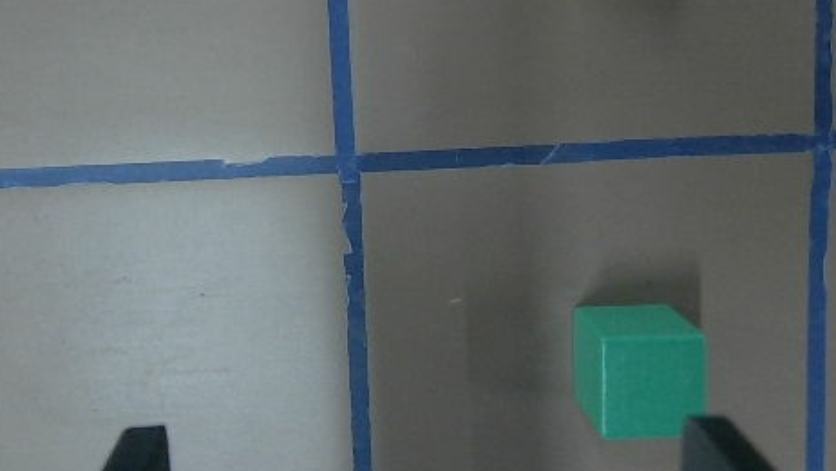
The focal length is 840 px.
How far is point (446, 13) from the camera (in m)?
0.419
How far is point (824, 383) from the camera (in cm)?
44.1
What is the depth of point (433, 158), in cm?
42.6
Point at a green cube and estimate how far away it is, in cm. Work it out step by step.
Pixel: (641, 357)
Opposite edges: (574, 373), (706, 373)
Apparent size = 706 - 574 = 132 px
True size ~ 6.4 cm
Distance = focal length * true size / apparent size = 840 * 6.4 / 132 = 40.7 cm
